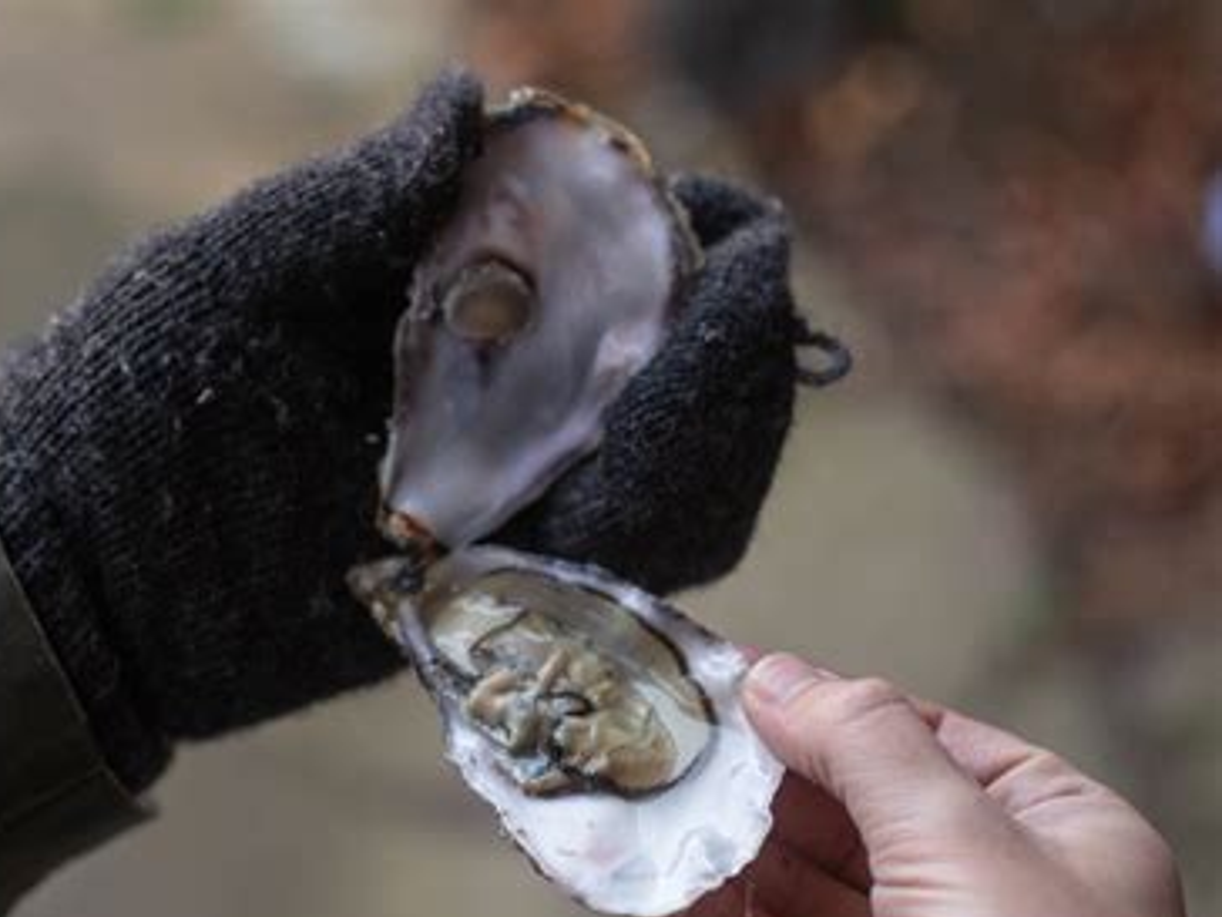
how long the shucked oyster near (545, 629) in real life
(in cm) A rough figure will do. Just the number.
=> 17
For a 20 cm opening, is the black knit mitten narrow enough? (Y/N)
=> Y.
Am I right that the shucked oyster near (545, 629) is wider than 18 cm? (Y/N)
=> N.
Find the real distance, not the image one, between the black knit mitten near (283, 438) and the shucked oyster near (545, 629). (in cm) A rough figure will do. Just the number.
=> 7
